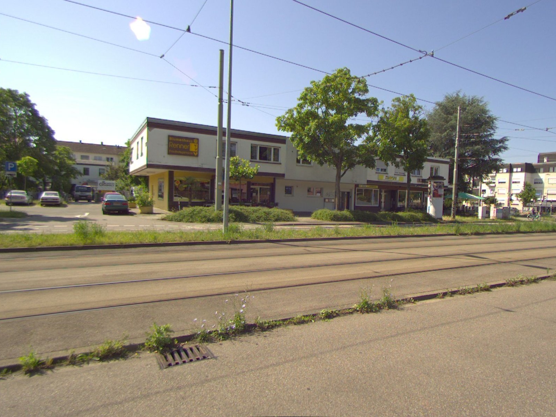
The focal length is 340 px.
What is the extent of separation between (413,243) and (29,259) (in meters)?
11.7

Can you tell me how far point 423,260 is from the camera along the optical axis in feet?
29.9

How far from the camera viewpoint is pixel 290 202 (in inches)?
1368

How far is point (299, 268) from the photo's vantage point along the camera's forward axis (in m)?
7.60

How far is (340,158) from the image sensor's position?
26.4 metres

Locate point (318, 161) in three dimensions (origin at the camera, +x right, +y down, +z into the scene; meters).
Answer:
(3.79, -4.18, 31.45)

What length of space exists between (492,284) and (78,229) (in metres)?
10.4

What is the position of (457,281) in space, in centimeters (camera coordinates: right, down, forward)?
(359, 140, 670)

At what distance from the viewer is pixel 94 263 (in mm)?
7608

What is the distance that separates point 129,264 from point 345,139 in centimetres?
2101

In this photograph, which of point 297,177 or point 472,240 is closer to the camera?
point 472,240

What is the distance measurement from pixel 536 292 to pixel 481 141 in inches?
2066

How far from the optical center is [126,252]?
897 centimetres

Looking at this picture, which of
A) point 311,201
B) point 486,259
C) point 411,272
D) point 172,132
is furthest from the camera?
point 311,201

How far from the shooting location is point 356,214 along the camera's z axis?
87.5ft

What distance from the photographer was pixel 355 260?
8.76m

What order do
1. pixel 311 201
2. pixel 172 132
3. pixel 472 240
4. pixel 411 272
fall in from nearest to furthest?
1. pixel 411 272
2. pixel 472 240
3. pixel 172 132
4. pixel 311 201

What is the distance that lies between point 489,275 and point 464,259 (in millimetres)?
2025

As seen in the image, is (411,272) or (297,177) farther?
(297,177)

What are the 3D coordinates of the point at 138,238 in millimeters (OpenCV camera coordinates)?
(-4066, 843, 10168)

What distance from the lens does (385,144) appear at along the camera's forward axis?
27380 millimetres

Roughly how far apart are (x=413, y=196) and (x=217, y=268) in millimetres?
49820

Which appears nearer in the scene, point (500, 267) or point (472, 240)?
point (500, 267)
